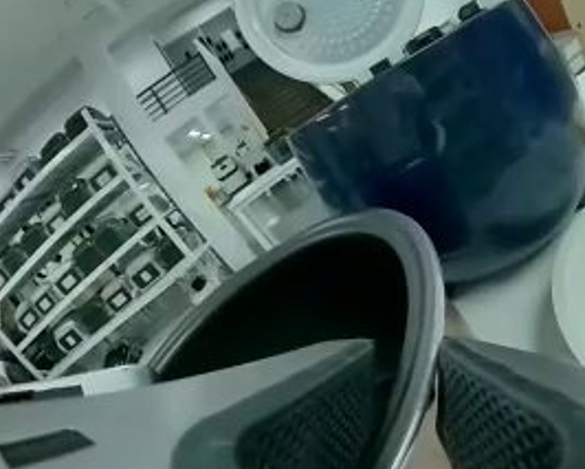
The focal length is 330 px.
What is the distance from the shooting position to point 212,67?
16.433ft

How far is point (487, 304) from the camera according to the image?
25.0 cm

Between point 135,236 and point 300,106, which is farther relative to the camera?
point 300,106

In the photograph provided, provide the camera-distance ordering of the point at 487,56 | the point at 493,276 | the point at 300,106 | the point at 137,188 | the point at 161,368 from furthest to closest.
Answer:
the point at 300,106
the point at 137,188
the point at 493,276
the point at 161,368
the point at 487,56

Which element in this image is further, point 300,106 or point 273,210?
point 300,106

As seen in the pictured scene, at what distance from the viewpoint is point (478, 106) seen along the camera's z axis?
7.02 inches

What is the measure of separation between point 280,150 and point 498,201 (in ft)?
8.105

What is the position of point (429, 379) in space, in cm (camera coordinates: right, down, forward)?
(4.1, 4.8, 9.9)

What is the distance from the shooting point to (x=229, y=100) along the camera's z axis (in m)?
4.986

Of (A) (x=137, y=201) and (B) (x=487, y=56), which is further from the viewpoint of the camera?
(A) (x=137, y=201)

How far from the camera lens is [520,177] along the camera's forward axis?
0.190 metres

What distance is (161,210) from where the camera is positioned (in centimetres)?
273.6

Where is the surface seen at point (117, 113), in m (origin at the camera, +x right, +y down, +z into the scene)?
(-1.584, -0.982, 2.844)

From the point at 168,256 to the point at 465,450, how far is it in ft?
9.780

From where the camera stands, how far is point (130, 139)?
9.508ft

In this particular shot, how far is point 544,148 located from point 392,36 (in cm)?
30.7

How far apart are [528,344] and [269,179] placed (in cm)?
243.7

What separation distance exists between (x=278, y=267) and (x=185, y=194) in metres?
3.024

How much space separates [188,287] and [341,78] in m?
2.862

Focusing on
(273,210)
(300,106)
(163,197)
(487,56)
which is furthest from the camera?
(300,106)

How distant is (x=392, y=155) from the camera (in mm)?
211

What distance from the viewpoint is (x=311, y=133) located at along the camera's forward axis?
24.9 centimetres

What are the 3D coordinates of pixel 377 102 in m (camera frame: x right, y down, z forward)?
(0.052, -0.085, 0.199)
